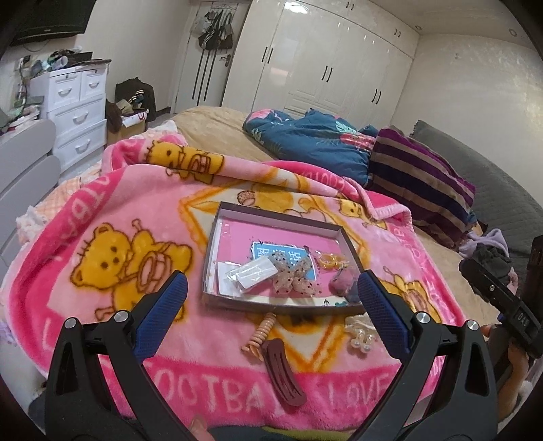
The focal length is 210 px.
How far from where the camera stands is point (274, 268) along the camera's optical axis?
34.4 centimetres

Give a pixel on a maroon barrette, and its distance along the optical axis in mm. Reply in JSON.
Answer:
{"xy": [283, 371], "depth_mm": 226}

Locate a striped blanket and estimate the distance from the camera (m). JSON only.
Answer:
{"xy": [417, 176], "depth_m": 0.669}

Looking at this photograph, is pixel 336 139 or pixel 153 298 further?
pixel 336 139

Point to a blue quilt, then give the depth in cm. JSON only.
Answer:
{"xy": [312, 139], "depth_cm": 79.8}

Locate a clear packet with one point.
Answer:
(253, 273)

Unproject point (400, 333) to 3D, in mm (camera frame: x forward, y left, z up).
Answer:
(62, -51, -47)

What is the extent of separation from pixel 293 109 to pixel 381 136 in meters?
2.07

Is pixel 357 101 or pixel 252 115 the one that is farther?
pixel 357 101

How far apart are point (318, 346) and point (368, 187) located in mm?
690

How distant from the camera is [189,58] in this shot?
235.0 cm

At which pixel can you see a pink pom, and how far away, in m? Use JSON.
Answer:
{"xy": [341, 283], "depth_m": 0.361}

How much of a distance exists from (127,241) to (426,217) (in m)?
1.01

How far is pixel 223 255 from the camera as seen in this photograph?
367mm

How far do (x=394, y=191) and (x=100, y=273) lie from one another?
0.92m

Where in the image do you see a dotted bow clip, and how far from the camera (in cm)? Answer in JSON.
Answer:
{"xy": [294, 275], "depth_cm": 35.3}

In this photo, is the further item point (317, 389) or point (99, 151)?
point (99, 151)

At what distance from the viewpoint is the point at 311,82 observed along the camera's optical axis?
2.27m

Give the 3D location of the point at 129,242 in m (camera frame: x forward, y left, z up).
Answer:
(0.317, 0.261, -0.048)

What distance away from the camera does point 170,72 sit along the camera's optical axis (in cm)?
236.8

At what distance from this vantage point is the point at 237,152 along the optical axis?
0.83 m

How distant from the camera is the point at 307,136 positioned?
80.6cm

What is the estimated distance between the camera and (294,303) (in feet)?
1.07
